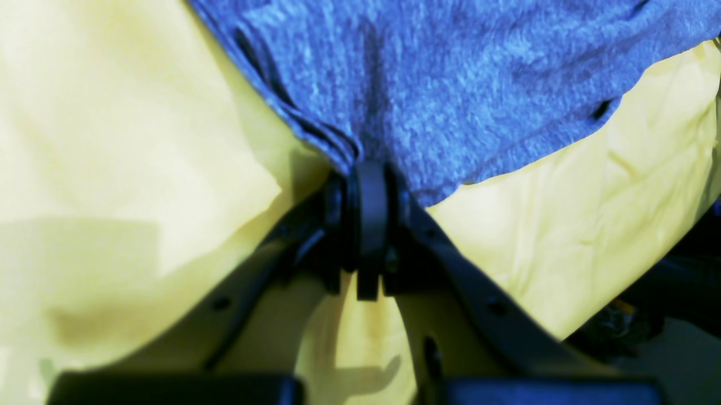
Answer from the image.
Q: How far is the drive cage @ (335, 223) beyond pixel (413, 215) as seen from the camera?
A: I don't see a drive cage.
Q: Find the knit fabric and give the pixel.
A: (451, 84)
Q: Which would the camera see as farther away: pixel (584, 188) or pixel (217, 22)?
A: Pixel (584, 188).
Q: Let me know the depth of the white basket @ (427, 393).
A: I can't find the white basket in this picture.
